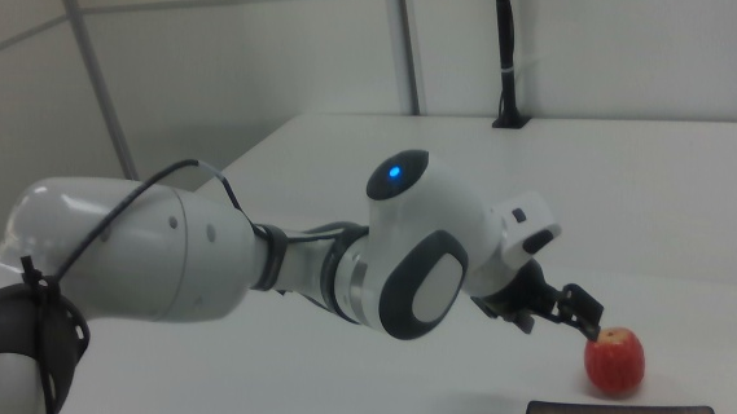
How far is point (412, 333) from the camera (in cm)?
76.2
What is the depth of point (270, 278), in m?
0.781
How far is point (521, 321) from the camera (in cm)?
98.5
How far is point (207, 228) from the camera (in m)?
0.600
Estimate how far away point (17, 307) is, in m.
0.508
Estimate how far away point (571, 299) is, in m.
0.857
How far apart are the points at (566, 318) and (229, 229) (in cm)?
45.1
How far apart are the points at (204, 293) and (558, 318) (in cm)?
45.7
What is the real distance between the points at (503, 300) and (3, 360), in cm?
53.6
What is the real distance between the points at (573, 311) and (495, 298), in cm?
8.9
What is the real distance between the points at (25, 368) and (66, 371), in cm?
3.5
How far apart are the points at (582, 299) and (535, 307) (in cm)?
5.3
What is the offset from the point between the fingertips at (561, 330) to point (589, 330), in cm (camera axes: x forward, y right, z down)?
-5.6, 1.8, -0.3
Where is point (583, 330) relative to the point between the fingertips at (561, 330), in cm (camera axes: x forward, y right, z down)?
-5.8, 1.0, -0.3
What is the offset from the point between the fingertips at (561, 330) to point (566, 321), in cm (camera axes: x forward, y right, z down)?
-6.8, -1.3, -1.4
